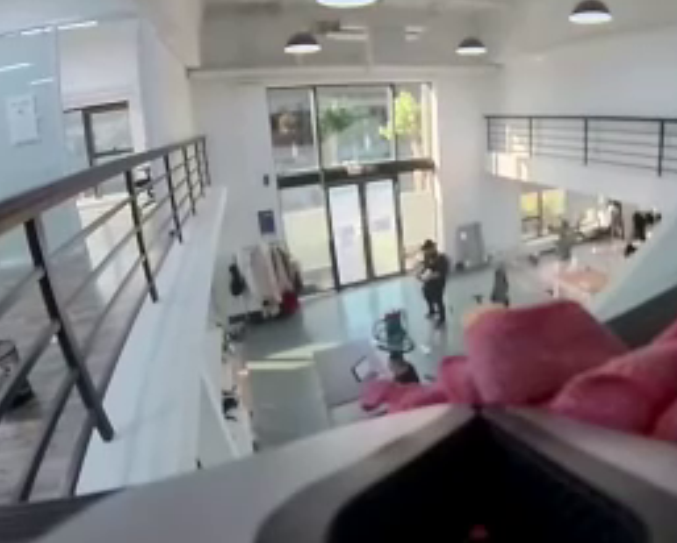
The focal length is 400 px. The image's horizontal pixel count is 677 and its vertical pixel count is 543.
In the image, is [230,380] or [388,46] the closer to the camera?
[230,380]

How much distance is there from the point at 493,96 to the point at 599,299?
6.671 meters

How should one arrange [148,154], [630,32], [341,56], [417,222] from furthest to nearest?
[417,222]
[341,56]
[630,32]
[148,154]

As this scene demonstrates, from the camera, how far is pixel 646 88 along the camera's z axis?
401.9 cm

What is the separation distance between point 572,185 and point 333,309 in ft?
16.545

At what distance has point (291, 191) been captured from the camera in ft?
25.119

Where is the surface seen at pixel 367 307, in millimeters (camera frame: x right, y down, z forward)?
(543, 696, 7843)

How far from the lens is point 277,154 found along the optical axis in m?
7.375

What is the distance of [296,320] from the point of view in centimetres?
776.6

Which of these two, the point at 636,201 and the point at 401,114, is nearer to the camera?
the point at 636,201

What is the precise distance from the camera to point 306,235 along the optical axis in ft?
26.329

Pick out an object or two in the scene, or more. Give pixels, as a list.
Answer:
- cloth (612, 362)

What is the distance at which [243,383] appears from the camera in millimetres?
6195

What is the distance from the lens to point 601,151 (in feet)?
16.681

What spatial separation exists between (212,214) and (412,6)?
4.888 meters

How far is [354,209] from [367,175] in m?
0.750

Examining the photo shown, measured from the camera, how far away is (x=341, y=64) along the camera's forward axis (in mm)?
6615

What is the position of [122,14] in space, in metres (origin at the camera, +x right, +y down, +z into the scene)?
(-2.429, -2.516, 3.657)
